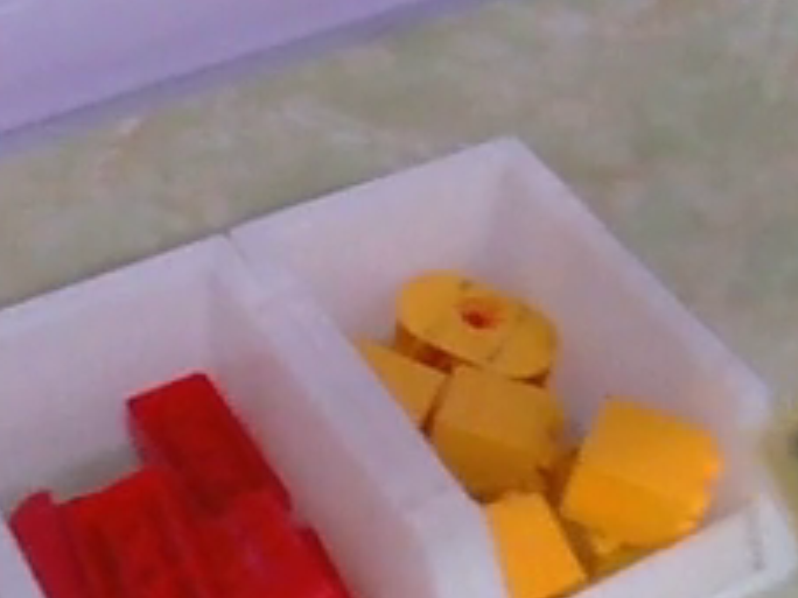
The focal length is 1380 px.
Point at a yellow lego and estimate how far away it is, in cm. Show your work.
Position in the image: (638, 487)
Edge pixels: (578, 451), (708, 505)
Size in pixels = sqrt((708 - 578)**2 + (505 - 451)**2) = 141 px
Physical size ~ 4.5 cm
Depth = focal length * physical size / size in pixels = 1380 * 4.5 / 141 = 44.0 cm
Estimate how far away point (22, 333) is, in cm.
43.4
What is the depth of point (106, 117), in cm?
64.7
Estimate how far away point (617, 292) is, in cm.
47.5
